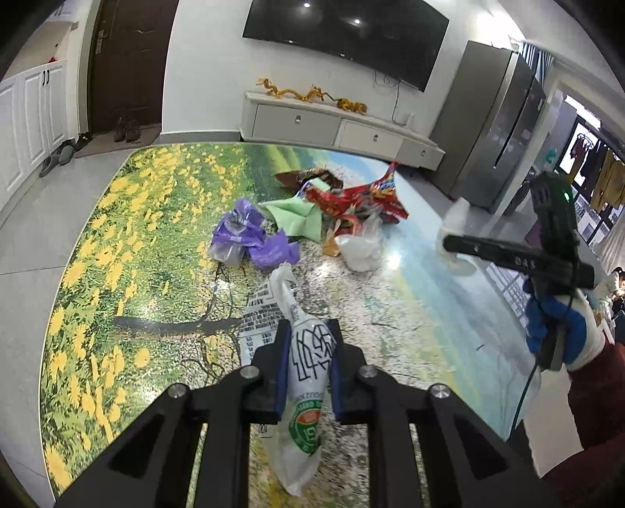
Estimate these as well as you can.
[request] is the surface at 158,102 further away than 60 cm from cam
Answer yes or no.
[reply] Yes.
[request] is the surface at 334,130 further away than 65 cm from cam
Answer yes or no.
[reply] Yes.
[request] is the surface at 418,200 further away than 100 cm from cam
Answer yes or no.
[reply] No.
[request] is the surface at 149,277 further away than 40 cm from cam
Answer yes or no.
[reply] No.
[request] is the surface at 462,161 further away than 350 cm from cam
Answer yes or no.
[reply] No.
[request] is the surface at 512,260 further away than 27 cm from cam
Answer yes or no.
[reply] No.
